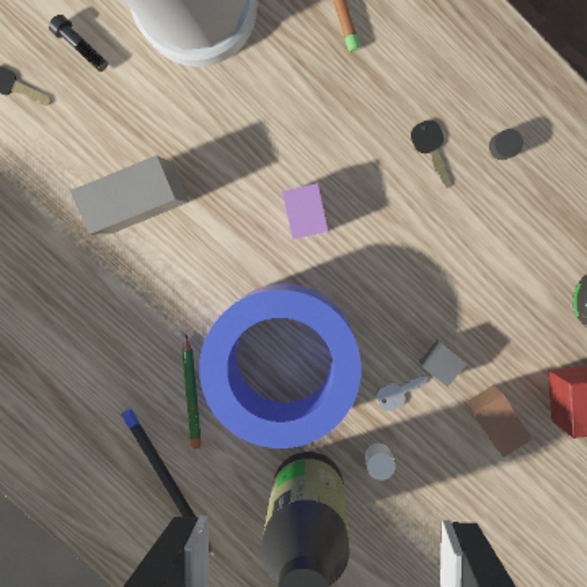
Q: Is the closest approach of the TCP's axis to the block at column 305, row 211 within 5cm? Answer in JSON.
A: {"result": false}
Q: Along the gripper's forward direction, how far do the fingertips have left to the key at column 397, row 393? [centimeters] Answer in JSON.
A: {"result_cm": 30.9}
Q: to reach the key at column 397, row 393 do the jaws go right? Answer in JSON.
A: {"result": true}
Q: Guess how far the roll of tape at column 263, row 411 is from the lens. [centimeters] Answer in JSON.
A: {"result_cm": 43.7}
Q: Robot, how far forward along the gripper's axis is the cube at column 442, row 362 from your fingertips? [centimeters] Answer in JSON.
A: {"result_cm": 29.0}
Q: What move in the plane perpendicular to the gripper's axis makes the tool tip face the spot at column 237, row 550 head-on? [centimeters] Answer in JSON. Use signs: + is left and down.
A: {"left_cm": 7.9, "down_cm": 17.8}
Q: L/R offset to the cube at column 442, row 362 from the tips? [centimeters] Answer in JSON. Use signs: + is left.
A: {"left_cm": -8.2}
